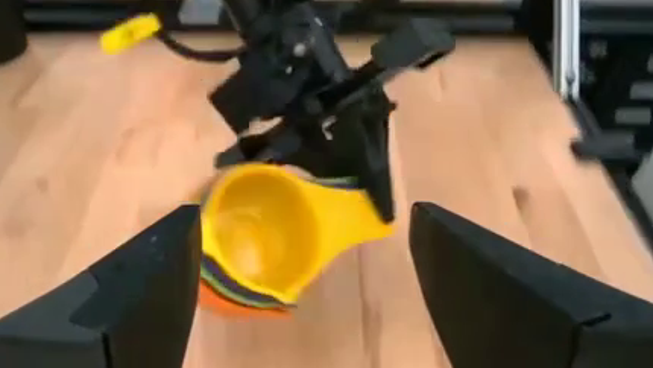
how far from the yellow cup are the gripper tips right now 0.147 m
